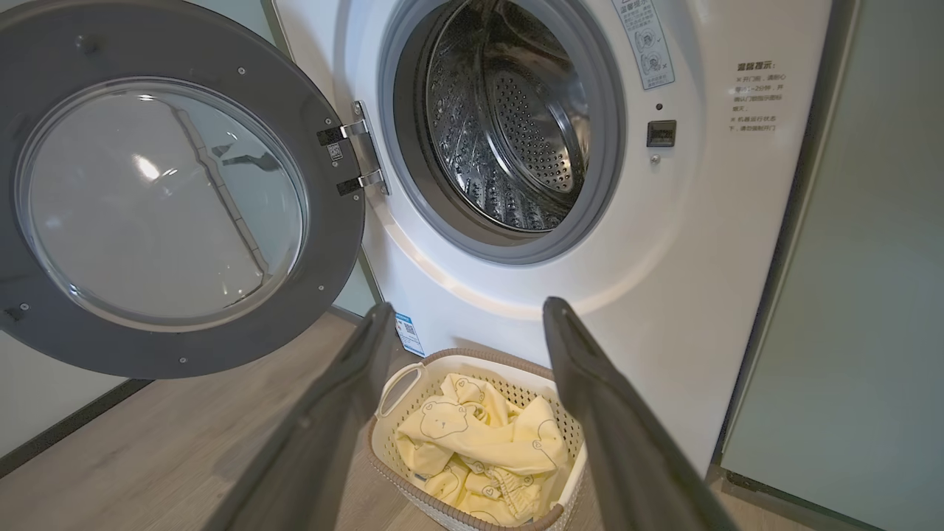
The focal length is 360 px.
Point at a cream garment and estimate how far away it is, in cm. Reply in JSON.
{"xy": [483, 448], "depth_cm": 50.5}
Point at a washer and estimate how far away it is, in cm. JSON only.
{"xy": [546, 144], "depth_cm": 76.3}
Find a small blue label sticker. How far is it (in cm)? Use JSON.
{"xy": [411, 336], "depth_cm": 81.1}
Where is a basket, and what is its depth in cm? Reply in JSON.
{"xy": [519, 378], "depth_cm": 59.5}
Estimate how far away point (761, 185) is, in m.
0.275
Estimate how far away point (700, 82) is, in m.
0.269
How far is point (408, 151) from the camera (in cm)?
55.1
